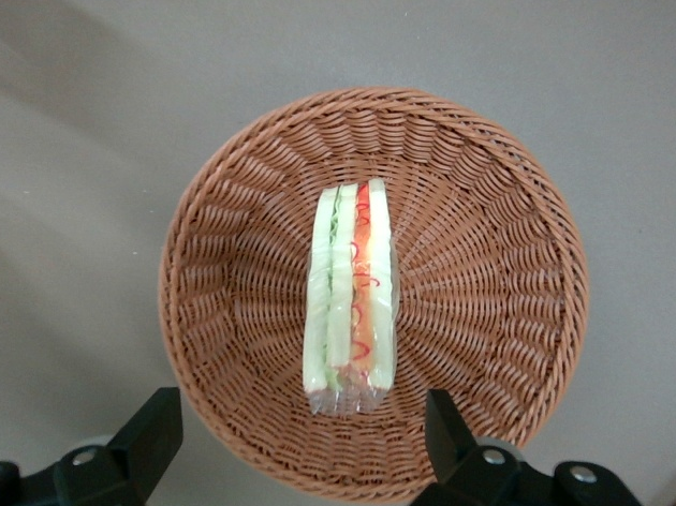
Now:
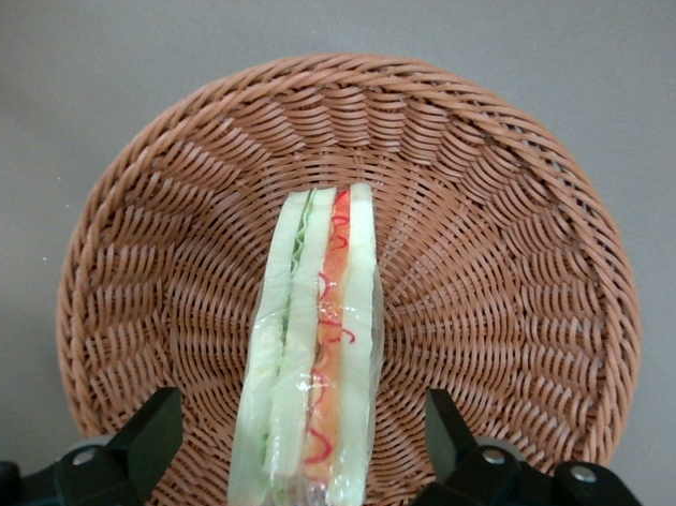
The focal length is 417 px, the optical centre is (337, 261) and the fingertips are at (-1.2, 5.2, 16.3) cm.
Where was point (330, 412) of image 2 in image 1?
[367, 328]
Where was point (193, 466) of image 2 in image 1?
[258, 405]
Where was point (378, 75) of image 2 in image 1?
[384, 101]
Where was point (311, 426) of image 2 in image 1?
[355, 337]
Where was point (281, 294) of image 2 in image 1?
[325, 258]
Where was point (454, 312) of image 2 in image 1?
[452, 272]
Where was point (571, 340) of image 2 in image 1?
[541, 286]
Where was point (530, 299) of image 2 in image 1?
[510, 260]
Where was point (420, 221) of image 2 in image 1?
[421, 205]
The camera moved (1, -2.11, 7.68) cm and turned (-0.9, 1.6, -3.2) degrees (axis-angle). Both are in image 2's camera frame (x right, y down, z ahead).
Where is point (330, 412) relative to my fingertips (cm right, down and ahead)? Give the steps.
Match in image 1: (367, 328)
Lens distortion: small
With the camera's turn undone = (367, 328) rotated by (0.9, -1.6, 3.2) degrees = (352, 322)
Parallax in y = 322 - 412 = -90 px
Pixels from centre = 322 - 261 = 61 px
Depth = (focal length * move down - pixels from centre * move ahead) / parallax = (417 * (-2.11) - 61 * 7.68) / (-90) = (-879.87 - 468.48) / (-90) = -1348.35 / (-90) = 15.0 cm
Right of the camera = (x - centre x) * depth / focal length = (330 - 337) * 15.0 / 417 = -0.3 cm
Down from the camera = (y - centre y) * depth / focal length = (412 - 261) * 15.0 / 417 = 5.4 cm
Offset = (right, down, depth) - fingertips = (-0.3, 5.4, 15.0) - (-1.2, 5.2, 16.3) = (0.9, 0.2, -1.3) cm
Is that point where the fingertips would close? yes
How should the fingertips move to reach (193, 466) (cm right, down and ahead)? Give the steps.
Match in image 1: (258, 405)
Lens distortion: small
With the camera's turn undone = (258, 405) rotated by (0.9, -1.6, 3.2) degrees = (239, 394)
Parallax in y = 394 - 466 = -72 px
Pixels from centre = 394 - 261 = 133 px
Depth = (focal length * move down - pixels from centre * move ahead) / parallax = (417 * (-2.11) - 133 * 7.68) / (-72) = (-879.87 - 1021.44) / (-72) = -1901.31 / (-72) = 26.4 cm
Right of the camera = (x - centre x) * depth / focal length = (193 - 337) * 26.4 / 417 = -9.1 cm
Down from the camera = (y - centre y) * depth / focal length = (466 - 261) * 26.4 / 417 = 13.0 cm
Offset = (right, down, depth) - fingertips = (-9.1, 13.0, 26.4) - (-1.2, 5.2, 16.3) = (-7.9, 7.8, 10.1) cm
Is that point where the fingertips would close? no
